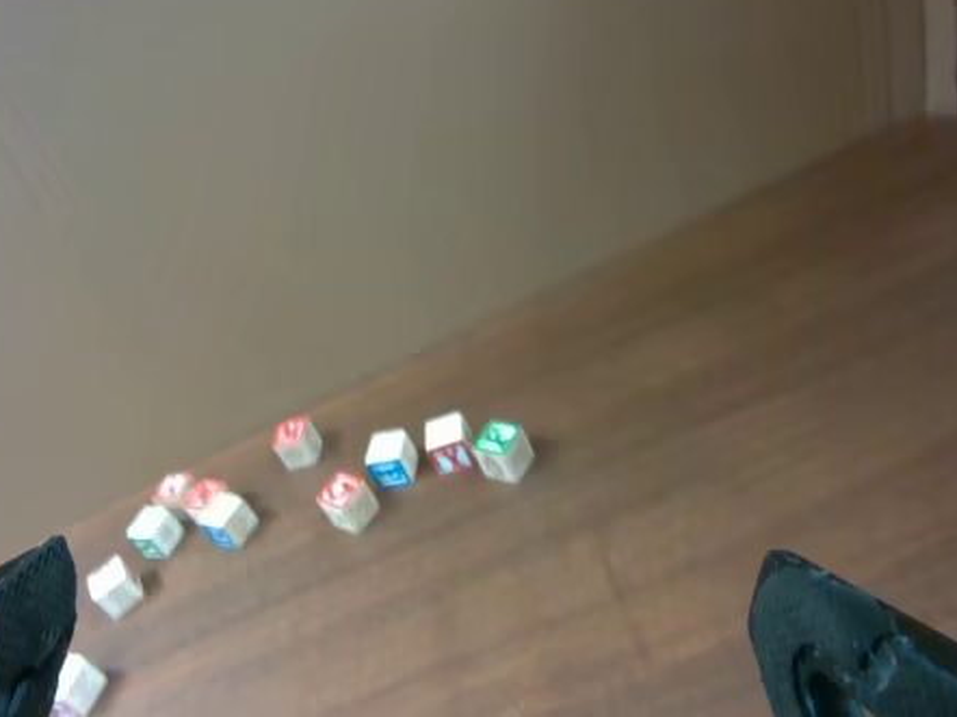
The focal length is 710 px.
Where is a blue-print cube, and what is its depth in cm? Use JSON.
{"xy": [392, 458], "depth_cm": 53.8}
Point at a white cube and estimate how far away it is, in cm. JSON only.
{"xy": [345, 499], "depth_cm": 52.1}
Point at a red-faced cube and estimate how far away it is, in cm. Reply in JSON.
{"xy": [447, 427], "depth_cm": 53.8}
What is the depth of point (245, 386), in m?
0.680
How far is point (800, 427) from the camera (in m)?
0.439
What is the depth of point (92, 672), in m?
0.504
